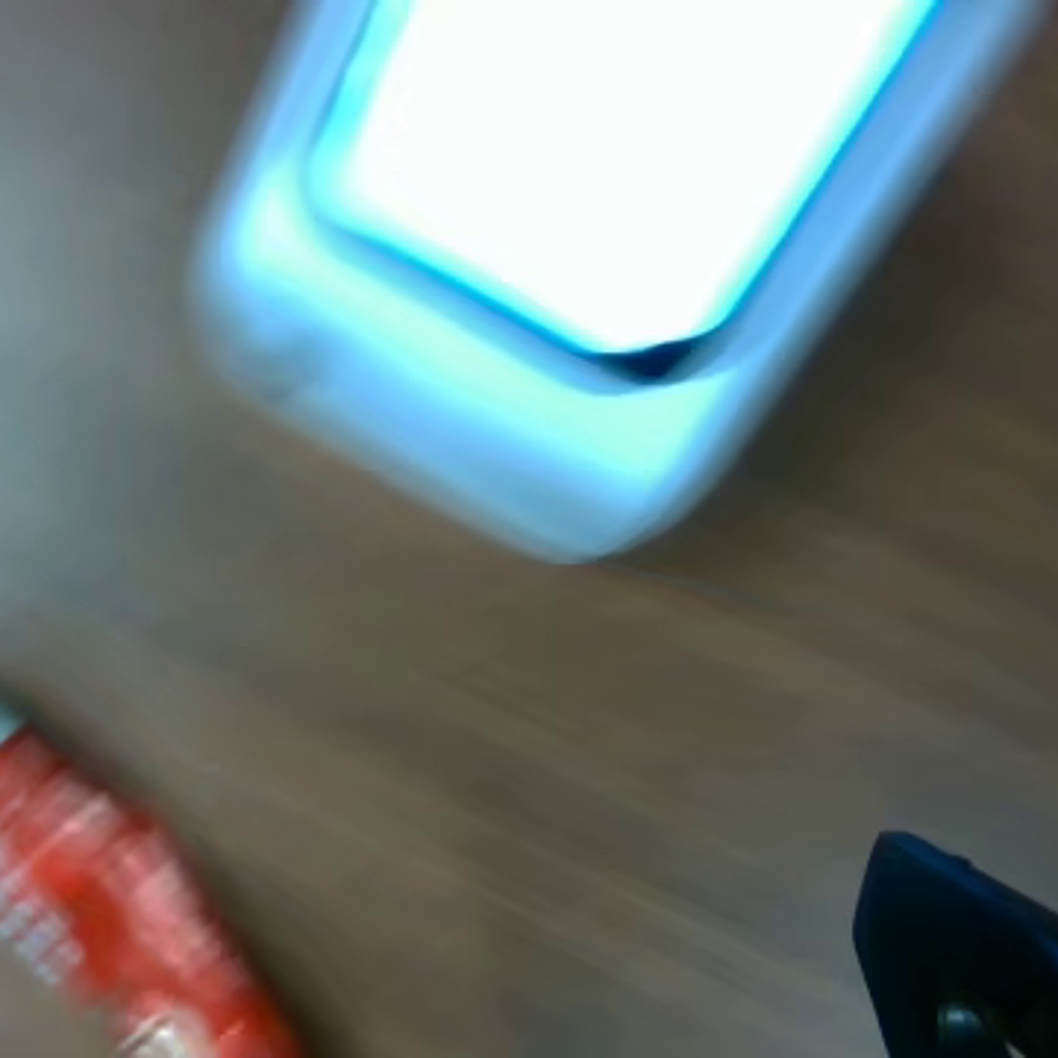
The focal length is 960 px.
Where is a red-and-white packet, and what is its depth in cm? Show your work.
Position in the image: (72, 877)
Edge pixels: (6, 936), (137, 805)
Size in the image = √((137 - 6)² + (936 - 805)²) = 185 px
Physical size ≈ 4.2 cm
Depth = focal length × physical size / size in the image = 960 × 4.2 / 185 = 21.8 cm
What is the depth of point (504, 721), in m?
0.217
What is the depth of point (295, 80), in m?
0.224
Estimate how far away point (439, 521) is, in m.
0.220
